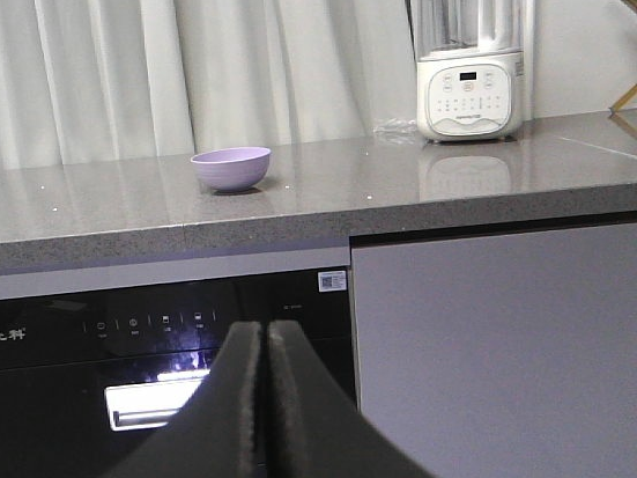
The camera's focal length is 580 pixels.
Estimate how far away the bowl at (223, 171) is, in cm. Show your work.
Real size ~ 11.9 cm
Edges: (196, 175), (268, 166)
Size in pixels = sqrt((268 - 196)**2 + (175 - 166)**2) = 73 px
Distance = focal length * real size / size in pixels = 580 * 11.9 / 73 = 94.5 cm
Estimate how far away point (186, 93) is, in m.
1.357
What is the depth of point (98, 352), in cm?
84.8
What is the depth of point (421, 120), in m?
1.177
